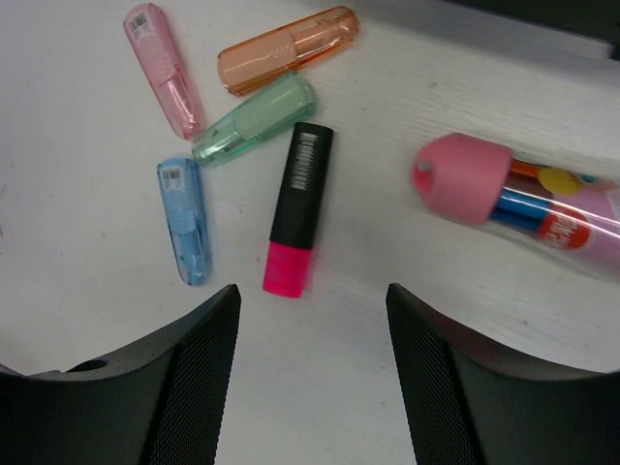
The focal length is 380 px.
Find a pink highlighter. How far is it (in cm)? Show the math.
Location: (145, 24)
Edges: (148, 79), (184, 63)
Span in pixels = sqrt((184 - 148)^2 + (79 - 63)^2) = 39 px
Physical span: about 2.4 cm
Distance from the camera = focal length * physical span / span in pixels = 380 * 2.4 / 39 = 23.4 cm
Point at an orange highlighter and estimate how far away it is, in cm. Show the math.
Location: (248, 65)
Edges: (220, 78), (357, 18)
Span in pixels = sqrt((357 - 220)^2 + (78 - 18)^2) = 150 px
Physical span: about 8.5 cm
Distance from the camera = focal length * physical span / span in pixels = 380 * 8.5 / 150 = 21.5 cm
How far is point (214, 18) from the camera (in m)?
0.233
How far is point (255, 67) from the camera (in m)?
0.219
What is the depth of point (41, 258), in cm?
29.4
